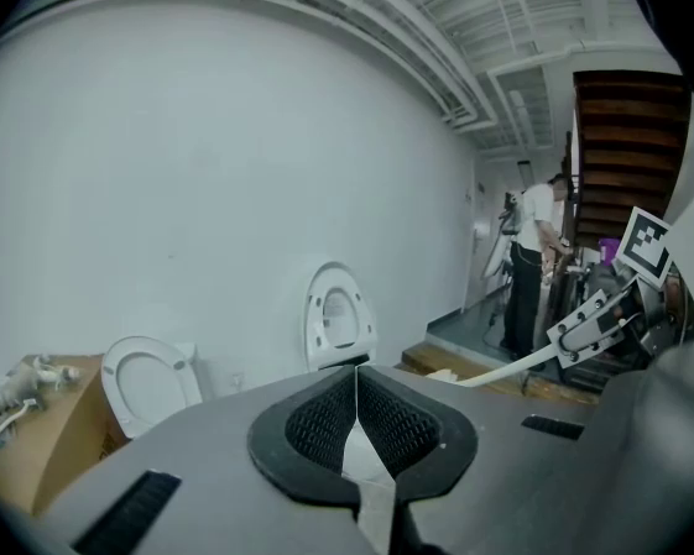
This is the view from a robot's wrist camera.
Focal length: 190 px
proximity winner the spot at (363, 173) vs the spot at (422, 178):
The spot at (363, 173)
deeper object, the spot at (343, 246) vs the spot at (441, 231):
The spot at (441, 231)
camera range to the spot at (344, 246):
43 inches
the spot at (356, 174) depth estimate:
42 inches
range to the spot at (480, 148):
87 inches
